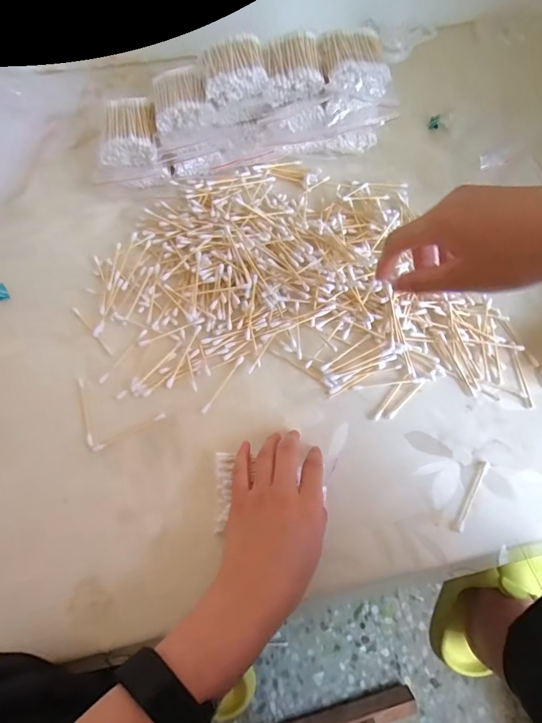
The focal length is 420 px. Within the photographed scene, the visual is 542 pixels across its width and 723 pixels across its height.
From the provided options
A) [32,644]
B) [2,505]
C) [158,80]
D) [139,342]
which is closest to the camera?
[32,644]

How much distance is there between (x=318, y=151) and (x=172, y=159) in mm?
174

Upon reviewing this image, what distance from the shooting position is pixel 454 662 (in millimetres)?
467

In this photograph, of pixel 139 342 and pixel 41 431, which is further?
pixel 139 342

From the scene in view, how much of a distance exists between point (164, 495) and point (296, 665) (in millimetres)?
473

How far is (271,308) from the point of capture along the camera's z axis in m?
0.428

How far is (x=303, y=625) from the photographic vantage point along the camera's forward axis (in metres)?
0.673

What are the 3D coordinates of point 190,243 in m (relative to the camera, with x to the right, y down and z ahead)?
(-0.085, -0.124, 0.444)

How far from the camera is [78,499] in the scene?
0.358 meters

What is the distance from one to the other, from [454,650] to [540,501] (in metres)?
0.224

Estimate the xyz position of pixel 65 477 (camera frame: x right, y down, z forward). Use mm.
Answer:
(-177, 100, 364)

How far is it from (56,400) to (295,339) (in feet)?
0.754

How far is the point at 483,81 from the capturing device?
57.3 cm

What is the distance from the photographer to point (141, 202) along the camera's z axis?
1.584 ft

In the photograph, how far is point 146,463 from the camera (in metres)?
0.373

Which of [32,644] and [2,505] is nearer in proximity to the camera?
[32,644]

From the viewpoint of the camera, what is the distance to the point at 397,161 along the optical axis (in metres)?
0.519

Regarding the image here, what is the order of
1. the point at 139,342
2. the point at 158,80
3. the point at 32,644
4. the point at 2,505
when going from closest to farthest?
1. the point at 32,644
2. the point at 2,505
3. the point at 139,342
4. the point at 158,80

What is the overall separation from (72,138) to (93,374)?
321 millimetres

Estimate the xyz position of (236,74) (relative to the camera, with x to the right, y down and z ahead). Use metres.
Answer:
(-0.033, -0.281, 0.414)

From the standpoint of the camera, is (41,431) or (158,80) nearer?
(41,431)

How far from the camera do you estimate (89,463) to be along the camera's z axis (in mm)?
368

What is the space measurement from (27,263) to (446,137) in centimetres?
51.4
